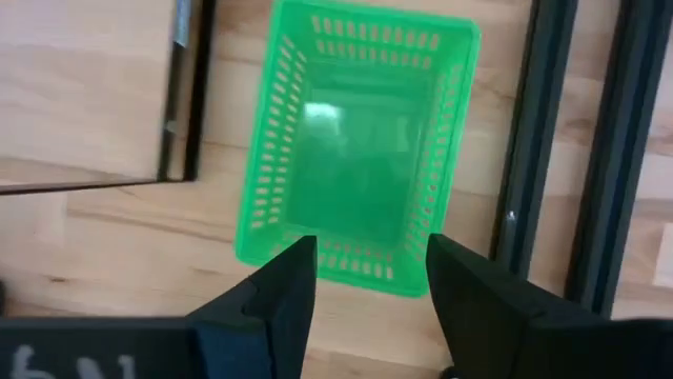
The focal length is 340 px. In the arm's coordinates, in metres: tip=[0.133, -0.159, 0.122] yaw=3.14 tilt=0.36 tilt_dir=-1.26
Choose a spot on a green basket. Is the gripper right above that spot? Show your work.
Green basket: pixel (370, 66)
Spot straight below the gripper: (378, 213)
Gap right in the picture ≈ -0.006 m
Gap up in the picture ≈ 0.105 m
Picture right, in the arm's axes = (cos(yaw), sin(yaw)) = (cos(3.14), sin(3.14)) = (-1.000, 0.002)
Picture up, in the arm's axes = (-sin(yaw), cos(yaw)) = (-0.002, -1.000)
Move = gap right · picture right + gap up · picture up = -0.006 · (-1.000, 0.002) + 0.105 · (-0.002, -1.000) = (0.006, -0.105) m
Goal = tip + move = (0.133, -0.159) + (0.006, -0.105) = (0.139, -0.264) m
Distance to move = √(0.006² + (-0.105)²) = 0.105 m
Lined up (within 0.02 m)? 0.105 ≥ 0.02, so no
